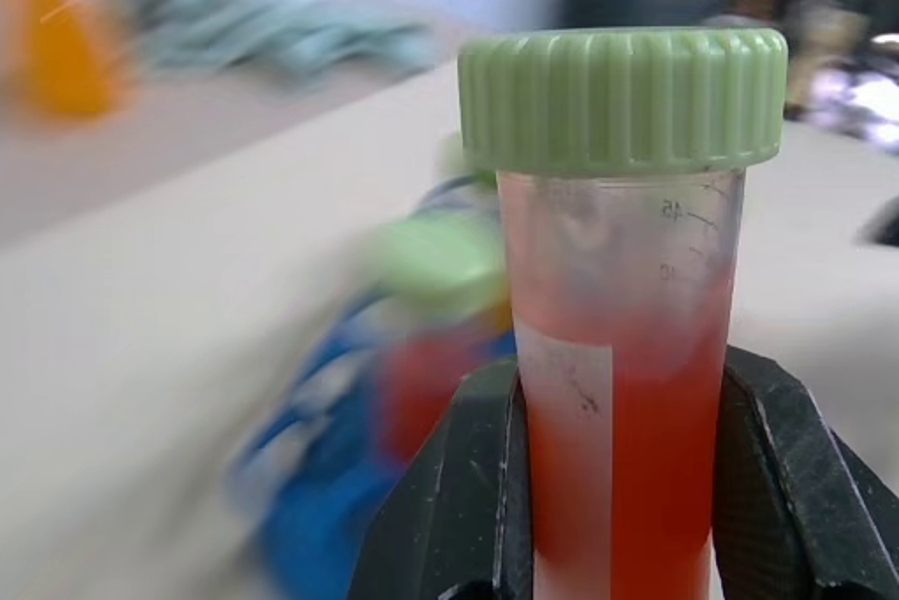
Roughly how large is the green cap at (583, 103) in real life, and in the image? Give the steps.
Actual span ≈ 3.3 cm
Opposite edges: (462, 107), (783, 98)
Span in pixels = √((783 - 462)² + (107 - 98)²) = 321 px
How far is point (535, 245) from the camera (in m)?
0.073
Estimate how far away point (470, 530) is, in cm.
6.2
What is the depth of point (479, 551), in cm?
6.0
